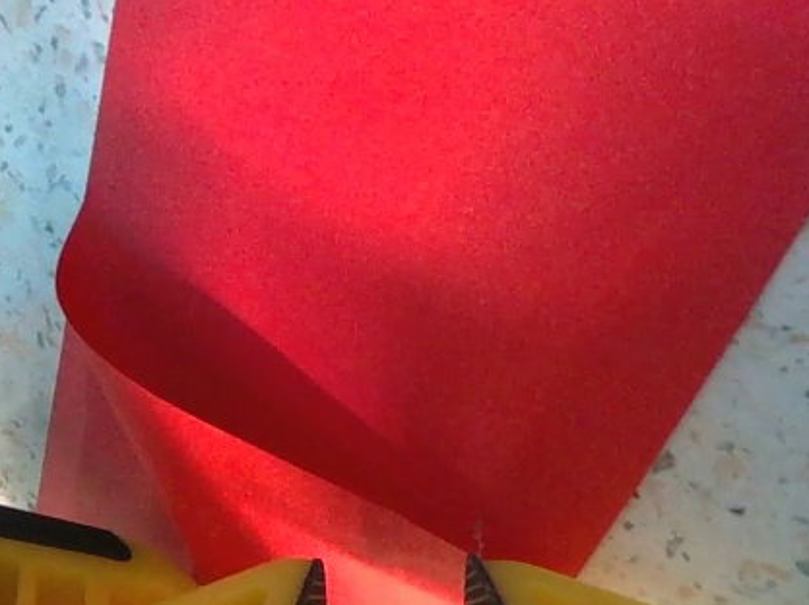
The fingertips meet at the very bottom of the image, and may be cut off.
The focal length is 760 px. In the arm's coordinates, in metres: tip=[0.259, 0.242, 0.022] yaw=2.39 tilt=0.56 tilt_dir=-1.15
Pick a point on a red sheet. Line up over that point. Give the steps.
Red sheet: pixel (474, 127)
Where the gripper would land: (440, 548)
Offset right in the picture ~ 0.004 m
Offset up in the picture ~ 0.056 m
Picture right, in the arm's axes = (cos(yaw), sin(yaw)) = (cos(2.39), sin(2.39)) = (-0.731, 0.683)
Picture up, in the arm's axes = (-sin(yaw), cos(yaw)) = (-0.683, -0.731)
Move = offset right * picture right + offset up * picture up = 0.004 * (-0.731, 0.683) + 0.056 * (-0.683, -0.731) = (-0.041, -0.038) m
New position = tip + move = (0.259, 0.242) + (-0.041, -0.038) = (0.218, 0.204) m
Distance to move = sqrt((-0.041)**2 + (-0.038)**2) = 0.056 m
Lined up to begin with (within 0.02 m)? 0.056 >= 0.02, so no
